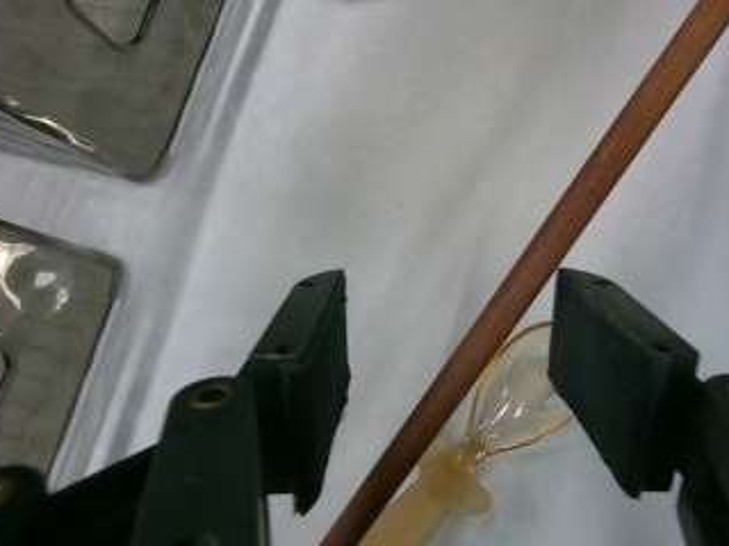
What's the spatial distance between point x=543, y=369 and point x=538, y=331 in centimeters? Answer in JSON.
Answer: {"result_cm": 1.2}
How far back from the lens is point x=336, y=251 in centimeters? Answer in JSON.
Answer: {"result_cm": 17.1}
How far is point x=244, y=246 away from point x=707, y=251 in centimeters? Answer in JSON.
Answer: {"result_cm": 15.1}
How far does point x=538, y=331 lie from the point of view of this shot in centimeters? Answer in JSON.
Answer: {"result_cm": 14.7}
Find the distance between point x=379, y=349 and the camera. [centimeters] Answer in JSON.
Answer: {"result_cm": 16.0}
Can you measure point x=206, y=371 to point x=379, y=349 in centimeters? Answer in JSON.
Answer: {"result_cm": 6.2}
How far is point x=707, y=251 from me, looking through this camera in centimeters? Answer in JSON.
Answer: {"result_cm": 13.7}
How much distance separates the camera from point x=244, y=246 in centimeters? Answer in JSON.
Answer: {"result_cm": 18.2}
